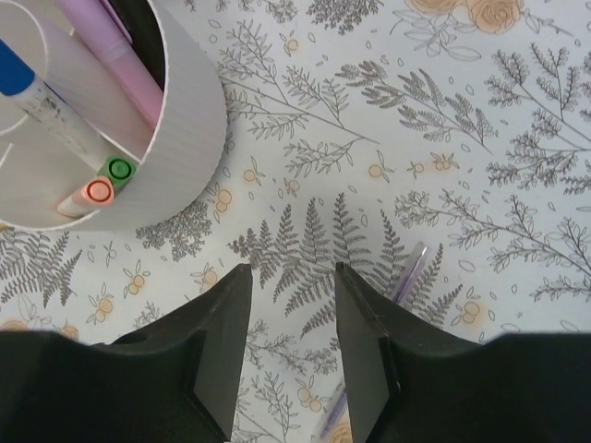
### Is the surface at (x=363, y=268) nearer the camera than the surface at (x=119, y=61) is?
No.

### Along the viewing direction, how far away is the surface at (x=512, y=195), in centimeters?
22.1

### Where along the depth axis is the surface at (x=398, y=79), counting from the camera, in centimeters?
23.7

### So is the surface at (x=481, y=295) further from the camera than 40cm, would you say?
No.

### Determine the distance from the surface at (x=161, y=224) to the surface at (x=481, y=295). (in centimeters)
22.8

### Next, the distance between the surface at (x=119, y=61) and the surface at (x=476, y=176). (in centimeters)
21.3

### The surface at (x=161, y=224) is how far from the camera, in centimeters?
27.6

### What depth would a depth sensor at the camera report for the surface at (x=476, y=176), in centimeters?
22.6

